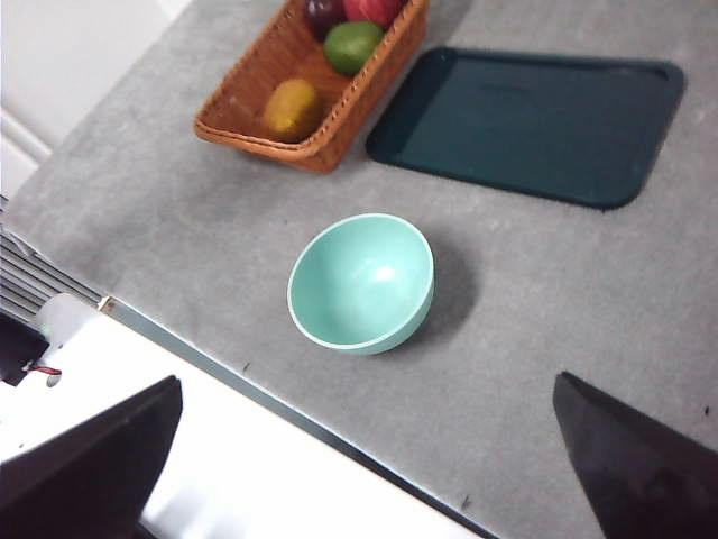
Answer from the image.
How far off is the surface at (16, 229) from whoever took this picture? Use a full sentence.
The surface at (16, 229) appears at a camera distance of 70.1 centimeters.
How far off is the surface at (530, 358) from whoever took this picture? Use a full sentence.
The surface at (530, 358) appears at a camera distance of 36.9 centimeters.
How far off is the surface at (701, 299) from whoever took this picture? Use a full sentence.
The surface at (701, 299) appears at a camera distance of 35.0 centimeters.
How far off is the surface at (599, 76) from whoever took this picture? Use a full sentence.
The surface at (599, 76) appears at a camera distance of 47.6 centimeters.
